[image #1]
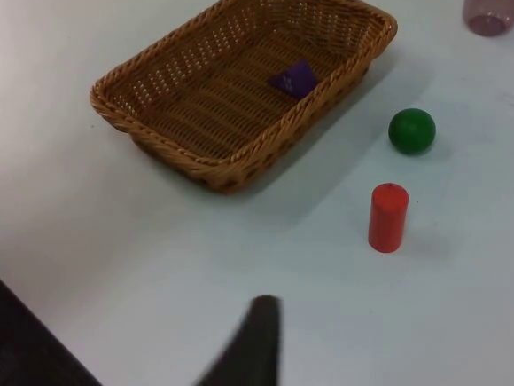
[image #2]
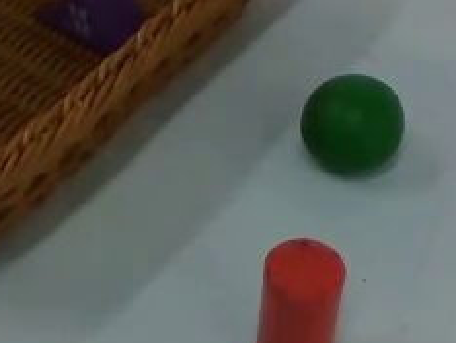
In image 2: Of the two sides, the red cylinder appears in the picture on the right.
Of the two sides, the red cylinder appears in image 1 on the right.
